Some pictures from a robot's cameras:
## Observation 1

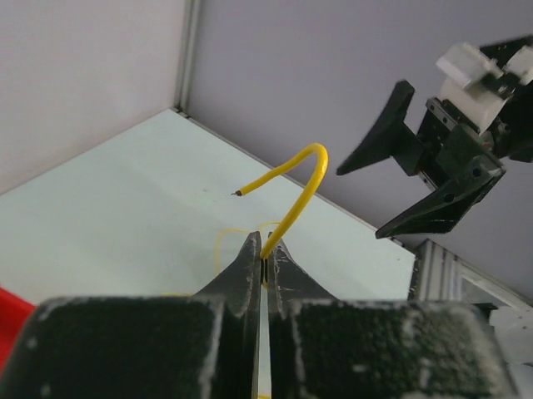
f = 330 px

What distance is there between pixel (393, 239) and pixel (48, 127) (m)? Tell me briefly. 0.762m or so.
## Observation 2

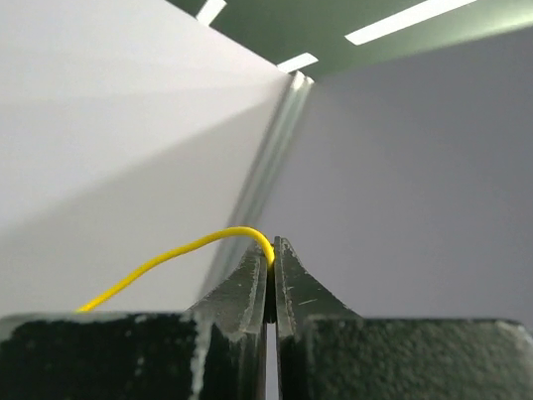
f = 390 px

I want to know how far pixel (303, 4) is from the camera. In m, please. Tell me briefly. About 1.594m from the camera.
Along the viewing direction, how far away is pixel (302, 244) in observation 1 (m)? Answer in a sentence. It's about 0.662m away.
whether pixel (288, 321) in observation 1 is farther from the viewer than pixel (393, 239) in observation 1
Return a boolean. false
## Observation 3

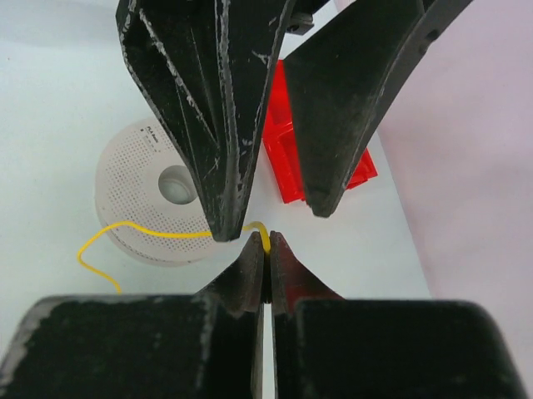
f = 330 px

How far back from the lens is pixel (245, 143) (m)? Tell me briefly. About 0.101m.
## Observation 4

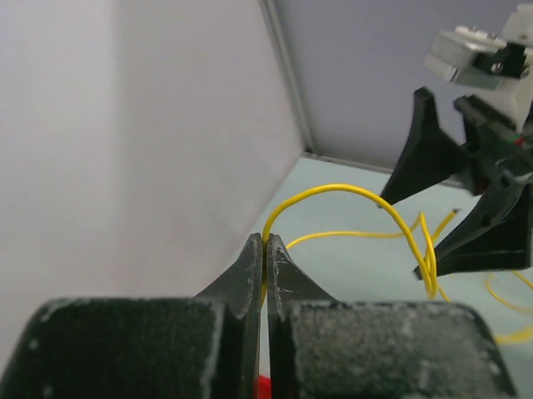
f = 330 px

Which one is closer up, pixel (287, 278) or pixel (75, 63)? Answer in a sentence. Pixel (287, 278) is closer.
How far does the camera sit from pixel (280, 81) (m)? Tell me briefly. 0.794m from the camera.
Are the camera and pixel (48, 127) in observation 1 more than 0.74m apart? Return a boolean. false
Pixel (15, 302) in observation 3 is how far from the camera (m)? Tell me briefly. About 0.366m from the camera.
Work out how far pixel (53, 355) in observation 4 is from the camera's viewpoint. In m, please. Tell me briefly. About 0.031m.
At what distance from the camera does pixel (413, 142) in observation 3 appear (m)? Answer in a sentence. I'd say 0.685m.
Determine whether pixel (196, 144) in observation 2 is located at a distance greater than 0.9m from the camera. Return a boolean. false
